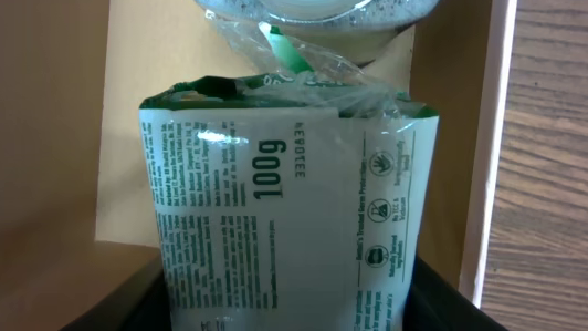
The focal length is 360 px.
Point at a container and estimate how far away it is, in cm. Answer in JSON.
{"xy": [72, 39], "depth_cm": 18.9}
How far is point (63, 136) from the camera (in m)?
0.19
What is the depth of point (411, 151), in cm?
6.2
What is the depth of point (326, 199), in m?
0.07
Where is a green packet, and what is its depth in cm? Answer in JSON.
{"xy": [289, 159], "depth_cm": 6.3}
